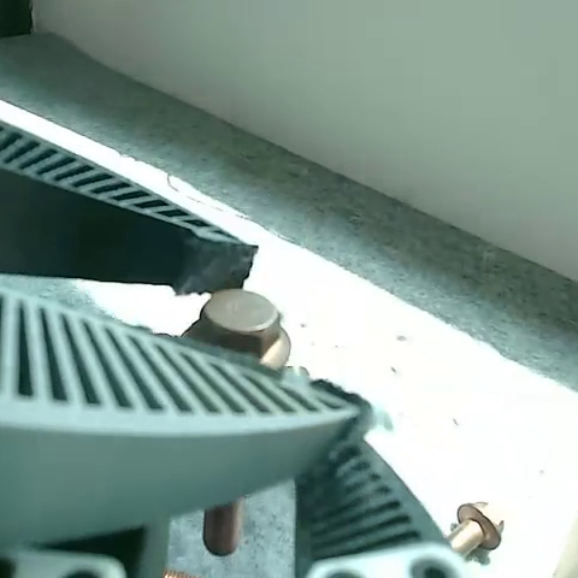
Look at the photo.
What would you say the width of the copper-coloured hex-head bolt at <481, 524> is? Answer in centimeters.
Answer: The width across the copper-coloured hex-head bolt at <481, 524> works out to 1.9 cm.
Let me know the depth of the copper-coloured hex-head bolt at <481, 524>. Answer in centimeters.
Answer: The copper-coloured hex-head bolt at <481, 524> is at a depth of 22.9 cm.
